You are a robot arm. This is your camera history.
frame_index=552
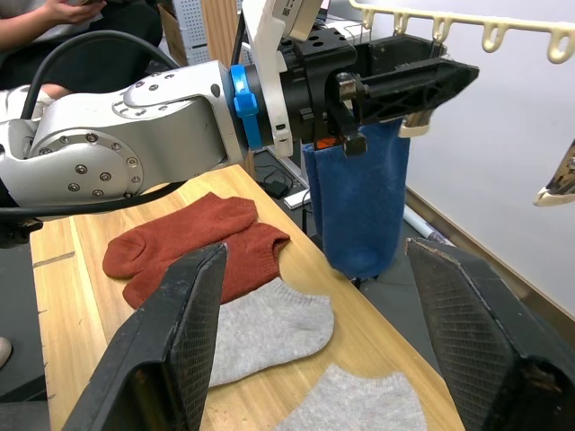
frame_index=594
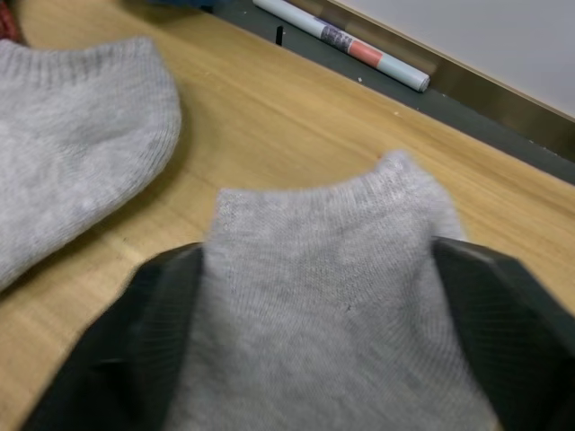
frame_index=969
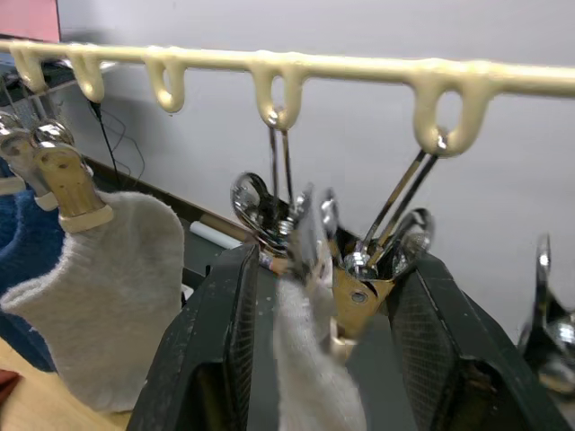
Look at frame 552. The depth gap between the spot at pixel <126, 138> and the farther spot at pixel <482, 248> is 93 centimeters.
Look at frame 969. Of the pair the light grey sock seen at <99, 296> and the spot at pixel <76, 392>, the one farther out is the spot at pixel <76, 392>.
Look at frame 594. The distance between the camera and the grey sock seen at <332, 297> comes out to 10 centimeters.
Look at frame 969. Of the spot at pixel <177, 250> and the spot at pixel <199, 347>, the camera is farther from the spot at pixel <177, 250>.
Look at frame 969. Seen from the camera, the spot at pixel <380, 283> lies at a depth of 9 centimeters.
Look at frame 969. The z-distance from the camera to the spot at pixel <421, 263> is 8 centimeters.
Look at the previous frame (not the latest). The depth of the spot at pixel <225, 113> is 13 centimeters.
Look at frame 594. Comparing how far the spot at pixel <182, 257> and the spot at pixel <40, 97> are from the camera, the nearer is the spot at pixel <182, 257>.
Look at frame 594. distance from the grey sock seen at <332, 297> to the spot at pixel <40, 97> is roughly 12 centimeters
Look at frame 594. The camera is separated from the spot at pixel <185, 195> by 12 centimeters.
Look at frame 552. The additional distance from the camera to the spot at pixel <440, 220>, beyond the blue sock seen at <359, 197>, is 93 centimeters.
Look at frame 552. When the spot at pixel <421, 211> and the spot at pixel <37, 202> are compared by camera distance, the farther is the spot at pixel <421, 211>.
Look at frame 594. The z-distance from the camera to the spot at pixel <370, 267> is 10 centimeters.
